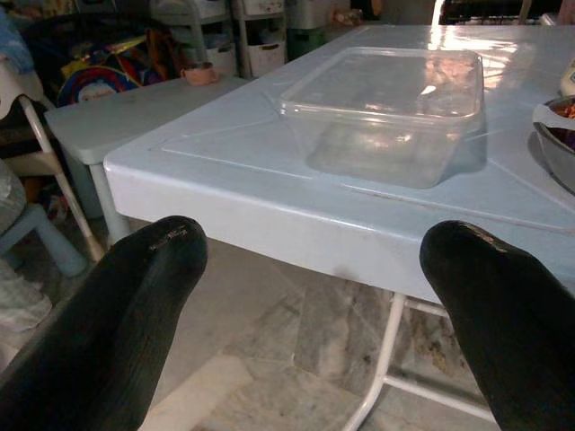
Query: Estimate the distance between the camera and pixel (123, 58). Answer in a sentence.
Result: Its depth is about 140.2 cm.
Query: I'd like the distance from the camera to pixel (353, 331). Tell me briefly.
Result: Estimated at 98.2 cm.
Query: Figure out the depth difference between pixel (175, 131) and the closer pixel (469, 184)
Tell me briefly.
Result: 9.4 cm more distance.
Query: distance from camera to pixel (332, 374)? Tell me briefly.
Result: Close to 89.3 cm.
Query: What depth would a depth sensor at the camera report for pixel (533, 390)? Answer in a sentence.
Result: That's 6.2 cm.
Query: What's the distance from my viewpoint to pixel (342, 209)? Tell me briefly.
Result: Roughly 20.9 cm.
